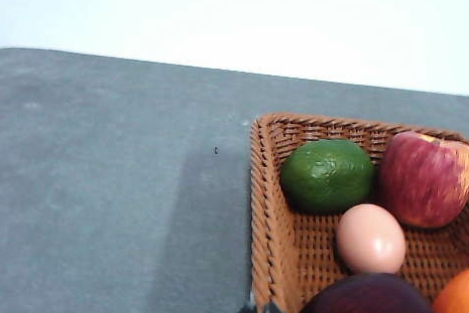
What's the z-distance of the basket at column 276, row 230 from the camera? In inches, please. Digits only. 9.9
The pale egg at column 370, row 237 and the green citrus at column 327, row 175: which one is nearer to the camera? pale egg
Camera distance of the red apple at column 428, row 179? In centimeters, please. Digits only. 32.8
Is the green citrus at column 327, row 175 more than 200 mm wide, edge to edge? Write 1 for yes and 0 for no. 0
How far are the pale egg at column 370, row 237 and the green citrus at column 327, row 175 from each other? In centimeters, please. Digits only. 6.8
